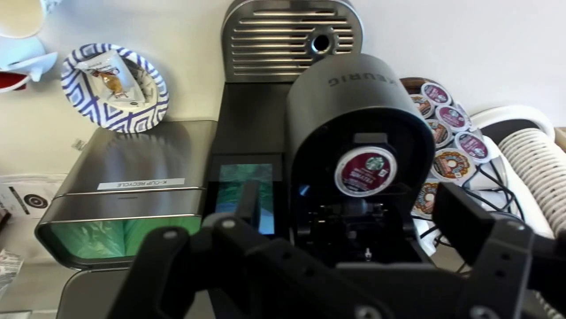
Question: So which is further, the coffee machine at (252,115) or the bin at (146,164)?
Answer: bin

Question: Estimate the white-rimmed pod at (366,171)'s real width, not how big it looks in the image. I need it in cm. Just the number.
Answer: 5.1

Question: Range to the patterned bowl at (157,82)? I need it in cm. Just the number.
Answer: 48.5

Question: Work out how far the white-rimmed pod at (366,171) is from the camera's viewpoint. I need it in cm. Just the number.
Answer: 26.2

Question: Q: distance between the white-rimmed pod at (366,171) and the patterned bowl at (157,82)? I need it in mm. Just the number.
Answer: 363

